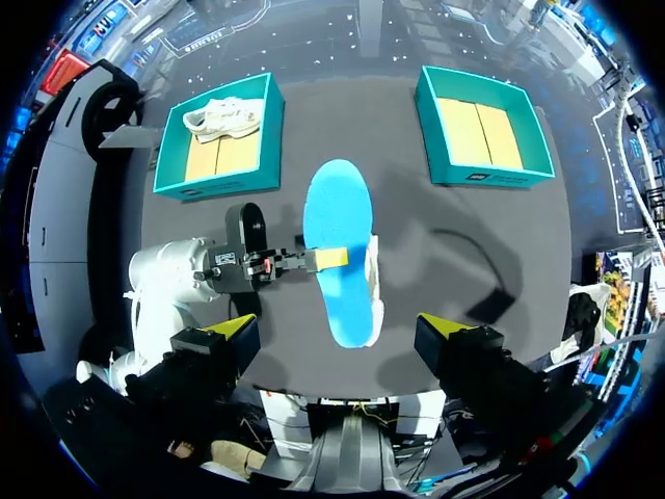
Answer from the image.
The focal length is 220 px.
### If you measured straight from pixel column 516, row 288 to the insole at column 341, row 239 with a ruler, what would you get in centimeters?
Roughly 60.4 centimetres.

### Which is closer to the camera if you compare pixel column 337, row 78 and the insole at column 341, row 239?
The insole at column 341, row 239.

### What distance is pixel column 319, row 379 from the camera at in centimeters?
Roughly 54.0 centimetres.

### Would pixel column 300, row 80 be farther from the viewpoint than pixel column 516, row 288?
Yes.

